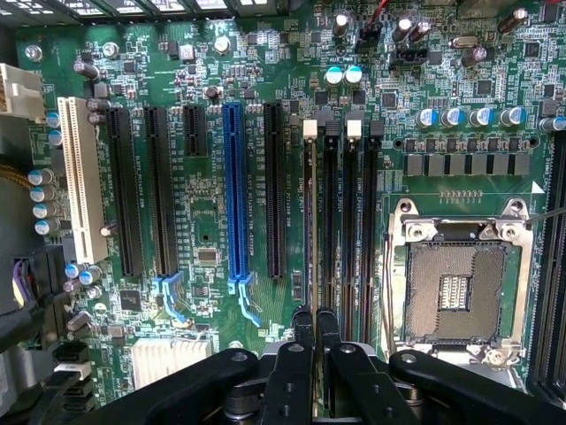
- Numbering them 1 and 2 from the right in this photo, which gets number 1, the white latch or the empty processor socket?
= the empty processor socket
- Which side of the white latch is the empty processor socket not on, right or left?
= left
